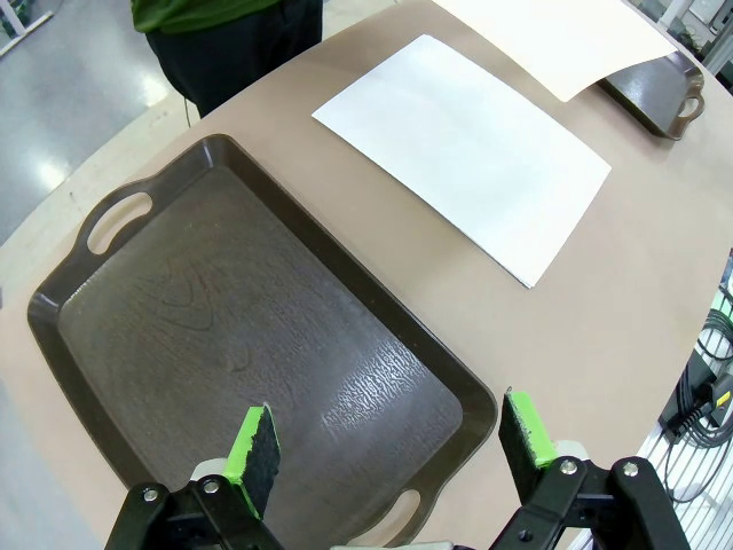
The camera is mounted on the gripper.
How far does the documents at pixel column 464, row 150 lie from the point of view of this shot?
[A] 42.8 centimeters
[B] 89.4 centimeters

[A]

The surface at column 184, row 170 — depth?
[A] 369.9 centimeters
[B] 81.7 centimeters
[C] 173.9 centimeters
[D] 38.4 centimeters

[D]

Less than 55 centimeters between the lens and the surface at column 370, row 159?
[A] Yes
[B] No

[A]

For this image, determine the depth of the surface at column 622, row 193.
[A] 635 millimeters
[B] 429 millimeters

[B]

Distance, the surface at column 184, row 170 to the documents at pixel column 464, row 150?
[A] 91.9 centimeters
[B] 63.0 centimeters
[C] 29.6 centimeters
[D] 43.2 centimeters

[C]

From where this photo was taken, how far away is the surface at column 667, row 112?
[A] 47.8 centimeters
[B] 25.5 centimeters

[A]

